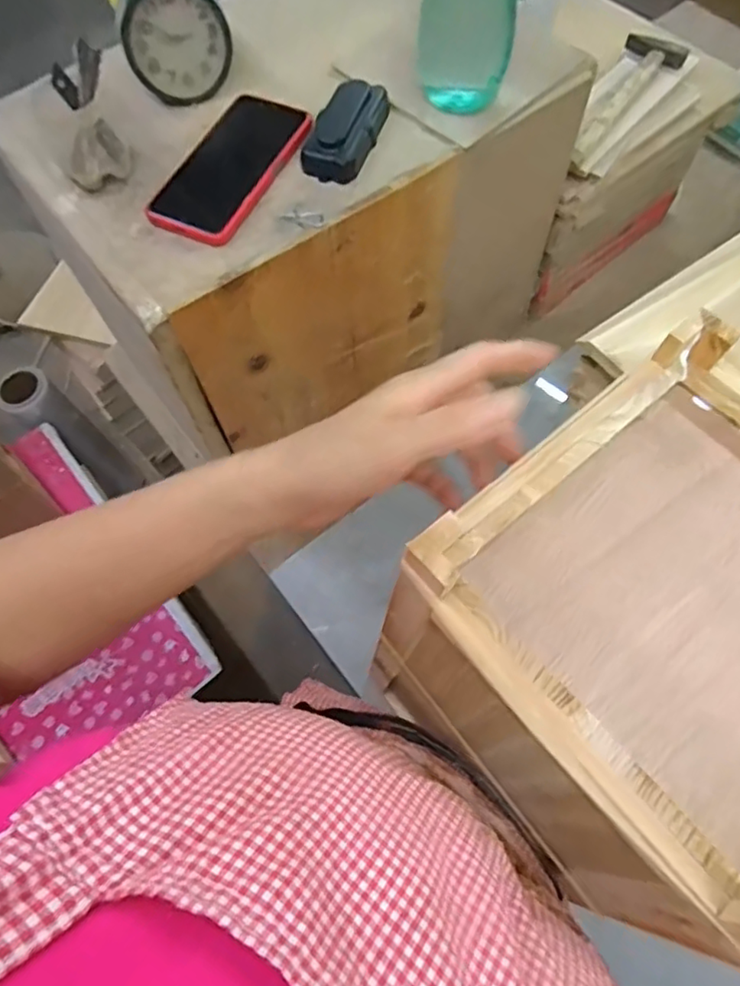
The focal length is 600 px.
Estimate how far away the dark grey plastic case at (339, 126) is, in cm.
52.5
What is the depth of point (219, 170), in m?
0.51
